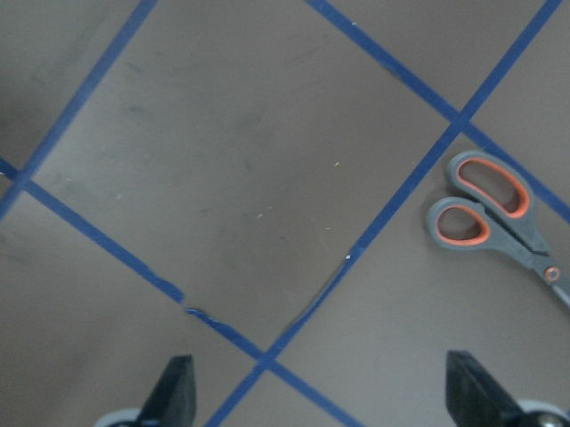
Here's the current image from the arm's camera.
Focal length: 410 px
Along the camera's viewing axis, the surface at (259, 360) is thirty-three centimetres out.
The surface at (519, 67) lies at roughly thirty-one centimetres from the camera.
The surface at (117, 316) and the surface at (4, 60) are twenty-one centimetres apart.
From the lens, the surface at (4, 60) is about thirty centimetres away.
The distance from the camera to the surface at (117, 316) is thirty-three centimetres.
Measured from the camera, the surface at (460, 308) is thirty-three centimetres away.
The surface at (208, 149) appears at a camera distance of thirty-one centimetres.
